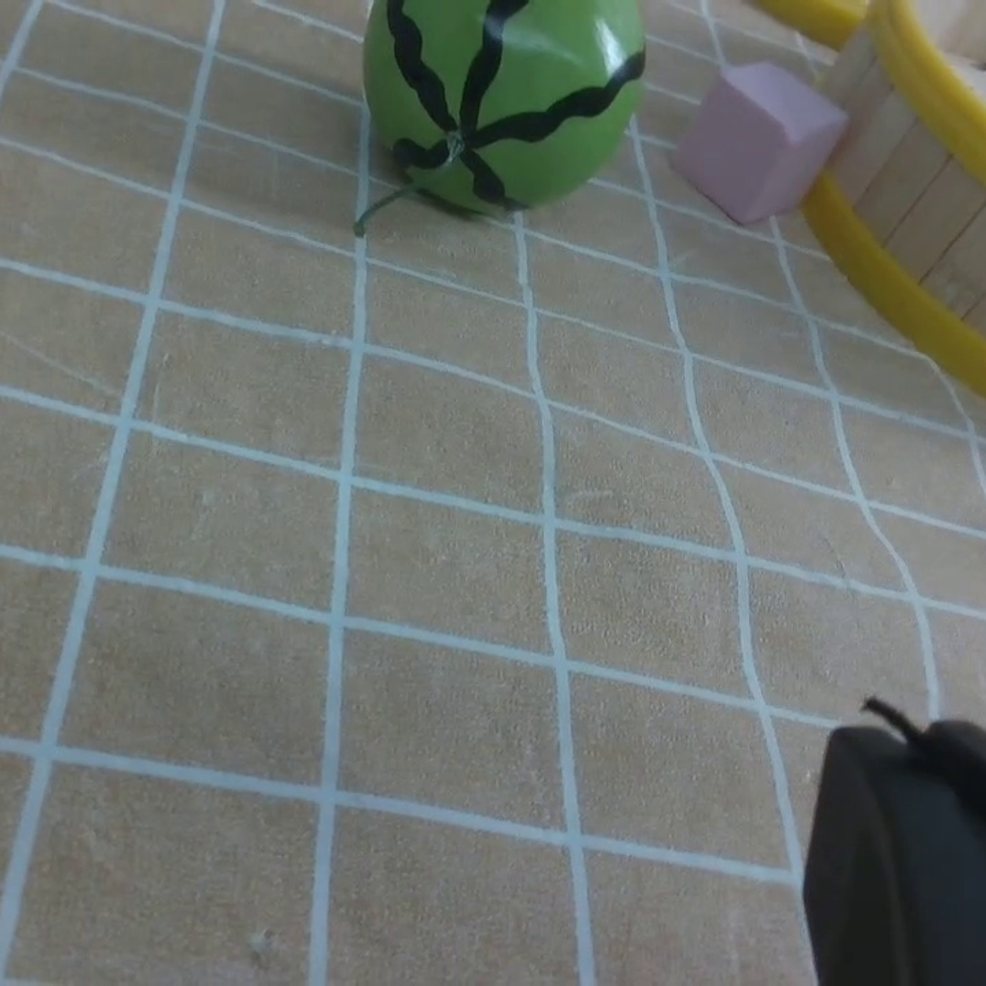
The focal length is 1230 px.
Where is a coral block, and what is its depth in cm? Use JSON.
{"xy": [766, 132], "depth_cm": 38.7}
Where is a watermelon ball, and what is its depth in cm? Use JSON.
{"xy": [499, 77], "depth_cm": 29.8}
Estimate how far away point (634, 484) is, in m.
0.297
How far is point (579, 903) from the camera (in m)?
0.216
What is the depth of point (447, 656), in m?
0.242
